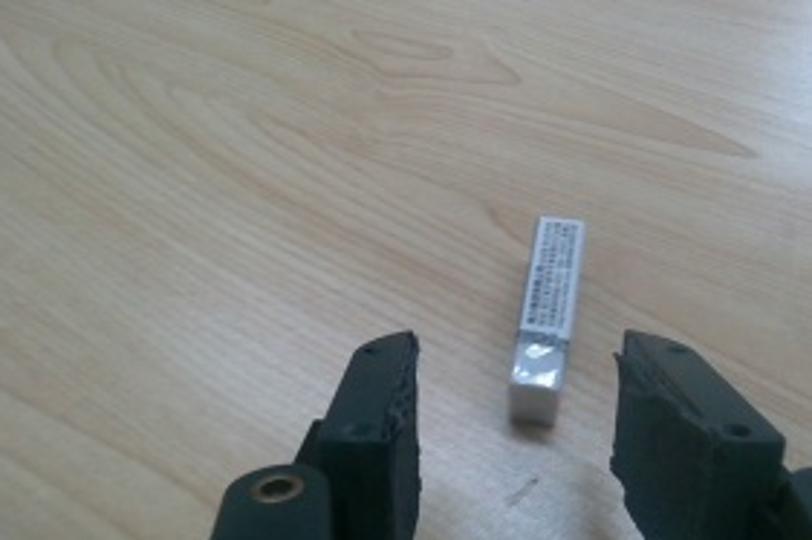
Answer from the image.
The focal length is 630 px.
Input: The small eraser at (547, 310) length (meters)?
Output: Approx. 0.046 metres
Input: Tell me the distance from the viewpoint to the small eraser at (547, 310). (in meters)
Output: Approx. 0.130 metres
